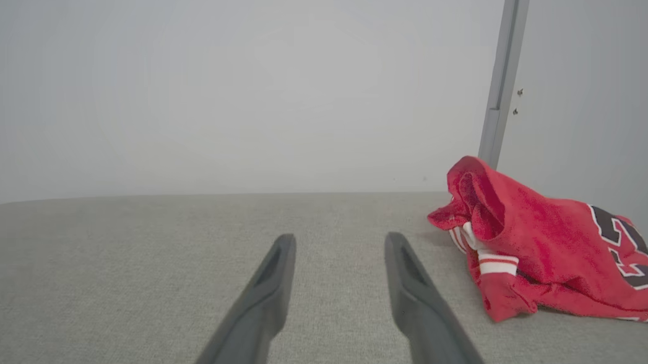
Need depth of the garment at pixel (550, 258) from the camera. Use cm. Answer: In this image, the depth of the garment at pixel (550, 258) is roughly 24.3 centimetres.
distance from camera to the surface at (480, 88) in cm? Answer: The surface at (480, 88) appears at a camera distance of 56.5 centimetres.
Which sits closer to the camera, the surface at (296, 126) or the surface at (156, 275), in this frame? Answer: Of the surface at (156, 275) and the surface at (296, 126), the one nearer the lens is the surface at (156, 275).
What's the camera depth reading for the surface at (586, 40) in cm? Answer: By my estimate, the surface at (586, 40) is 55.1 centimetres from the camera.
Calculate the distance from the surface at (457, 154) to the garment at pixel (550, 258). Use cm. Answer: The estimated distance from the garment at pixel (550, 258) to the surface at (457, 154) is 40.5 centimetres.
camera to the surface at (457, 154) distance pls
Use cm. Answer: Relative to the camera, the surface at (457, 154) sits at a depth of 62.1 centimetres.
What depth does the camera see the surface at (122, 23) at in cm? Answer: Measured from the camera, the surface at (122, 23) is 55.7 centimetres away.
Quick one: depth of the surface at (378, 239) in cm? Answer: The distance between the lens and the surface at (378, 239) is 34.0 centimetres.
